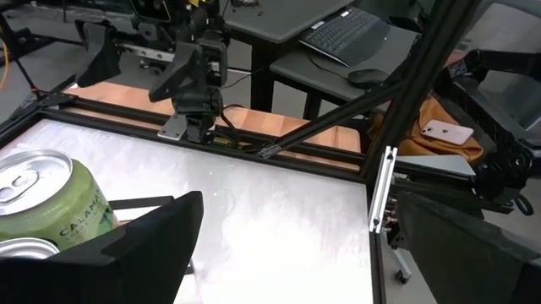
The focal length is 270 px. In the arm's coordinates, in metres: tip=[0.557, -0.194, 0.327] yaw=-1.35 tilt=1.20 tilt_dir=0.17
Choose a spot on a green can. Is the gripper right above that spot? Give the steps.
Green can: pixel (51, 203)
Spot straight below the gripper: below the picture
Error right in the picture ≈ -0.139 m
Error up in the picture ≈ 0.035 m
Picture right, in the arm's axes = (cos(yaw), sin(yaw)) = (cos(-1.35), sin(-1.35)) = (0.219, -0.976)
Picture up, in the arm's axes = (-sin(yaw), cos(yaw)) = (0.976, 0.219)
Move = error right × picture right + error up × picture up = -0.139 × (0.219, -0.976) + 0.035 × (0.976, 0.219) = (0.004, 0.143) m
Goal = tip + move = (0.557, -0.194) + (0.004, 0.143) = (0.561, -0.051) m
Distance to move = √(0.004² + 0.143²) = 0.143 m
Lined up (within 0.02 m)? 0.143 ≥ 0.02, so no
